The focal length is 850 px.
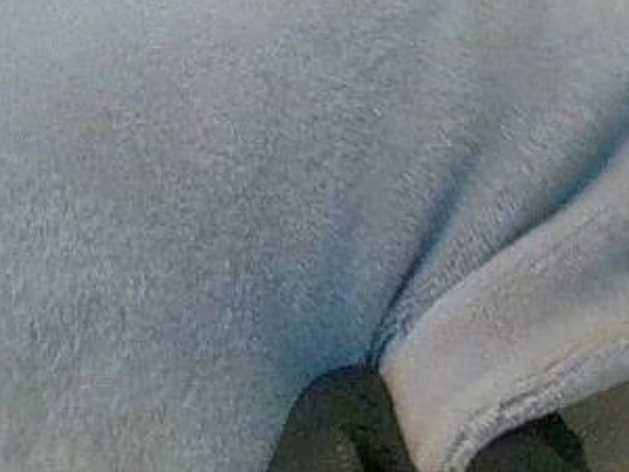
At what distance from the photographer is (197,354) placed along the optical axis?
0.09 m

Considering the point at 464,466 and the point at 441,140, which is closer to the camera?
the point at 464,466

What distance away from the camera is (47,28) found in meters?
0.11

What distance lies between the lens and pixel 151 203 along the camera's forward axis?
97mm

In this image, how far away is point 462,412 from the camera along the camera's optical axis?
0.08 meters

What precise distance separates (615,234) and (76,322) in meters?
0.06

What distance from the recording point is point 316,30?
0.11 m

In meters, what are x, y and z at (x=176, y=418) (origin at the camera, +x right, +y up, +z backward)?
(-0.014, -0.019, -0.086)

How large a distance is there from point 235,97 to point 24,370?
0.04 m

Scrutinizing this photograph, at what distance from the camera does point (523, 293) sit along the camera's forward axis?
91 mm

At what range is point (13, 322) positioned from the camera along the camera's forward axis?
8.9cm

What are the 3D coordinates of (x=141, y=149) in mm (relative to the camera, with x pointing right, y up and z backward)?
(-20, 9, -100)

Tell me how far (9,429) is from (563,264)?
2.35 inches

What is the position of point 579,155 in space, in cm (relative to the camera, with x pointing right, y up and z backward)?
(3.1, 0.9, -9.9)

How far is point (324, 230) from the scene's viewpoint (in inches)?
3.84

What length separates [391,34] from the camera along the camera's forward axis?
106 mm

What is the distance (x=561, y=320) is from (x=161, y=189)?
46 mm

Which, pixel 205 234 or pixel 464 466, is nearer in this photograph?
pixel 464 466

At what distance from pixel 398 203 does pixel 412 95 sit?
14 mm

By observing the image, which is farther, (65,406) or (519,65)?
(519,65)
